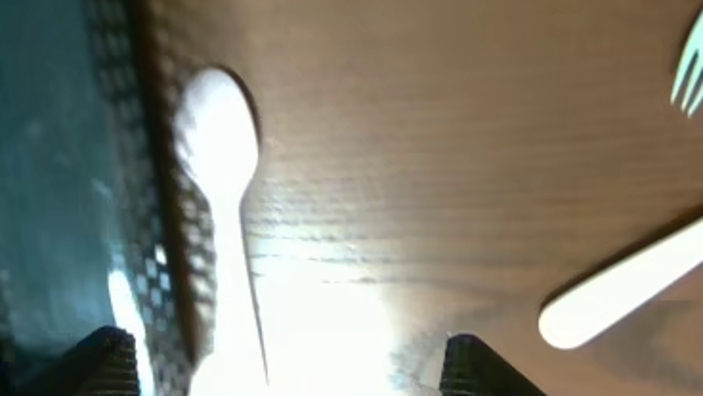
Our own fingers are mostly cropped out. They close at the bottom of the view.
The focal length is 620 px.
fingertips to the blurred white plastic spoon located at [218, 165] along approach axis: 167 mm
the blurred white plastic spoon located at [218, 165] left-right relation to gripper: left
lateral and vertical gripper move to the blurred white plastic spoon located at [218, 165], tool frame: 29 mm to the left / 44 mm down
